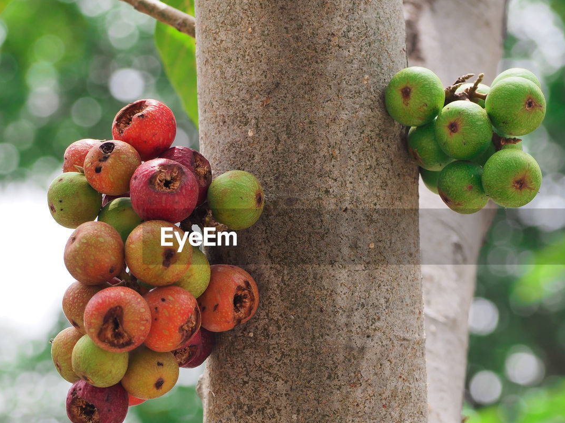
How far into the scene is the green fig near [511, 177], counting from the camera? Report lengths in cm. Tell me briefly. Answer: The depth is 44.5 cm.
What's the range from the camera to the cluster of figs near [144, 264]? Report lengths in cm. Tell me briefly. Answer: The camera is 41.1 cm from the cluster of figs near [144, 264].
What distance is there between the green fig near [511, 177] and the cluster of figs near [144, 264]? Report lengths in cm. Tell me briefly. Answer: They're about 19.4 cm apart.
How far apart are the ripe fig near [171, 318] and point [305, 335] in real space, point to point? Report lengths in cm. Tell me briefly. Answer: Looks like 7.5 cm.
